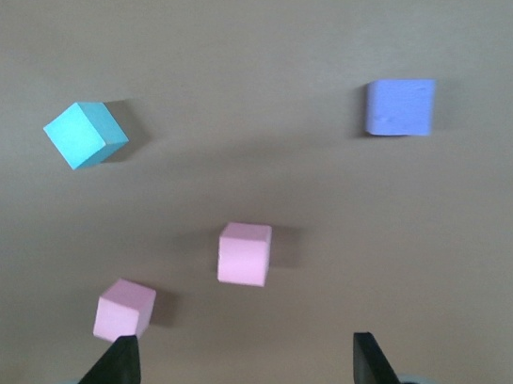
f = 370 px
The side-to-side move that centers the gripper on the cyan cube @ [86, 134] is 213 millimetres to the left.
The forward offset of the pink block @ [245, 244] from the gripper's fingertips along the gripper's axis is 292 millimetres.
With respect to the gripper tips, the lateral displacement of the pink block @ [245, 244] is 19 millimetres to the left.
To line up on the cyan cube @ [86, 134], the camera view shows the gripper should go up.
